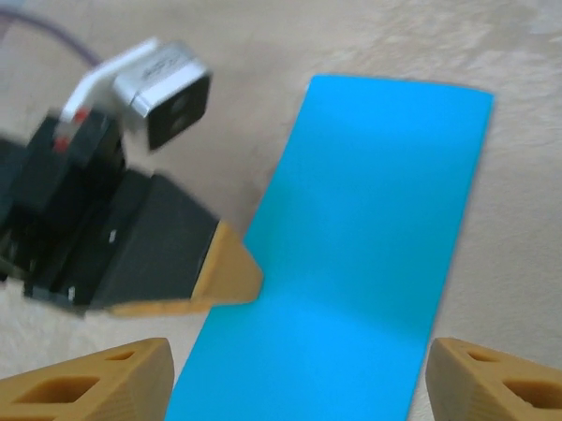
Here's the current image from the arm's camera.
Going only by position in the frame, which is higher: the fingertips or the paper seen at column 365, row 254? the paper seen at column 365, row 254
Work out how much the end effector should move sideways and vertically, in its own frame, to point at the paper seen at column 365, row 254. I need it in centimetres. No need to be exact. right: 3 cm; down: 3 cm
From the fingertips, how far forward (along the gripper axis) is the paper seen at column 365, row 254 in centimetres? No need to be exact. roughly 9 cm
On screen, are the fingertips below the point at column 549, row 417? no
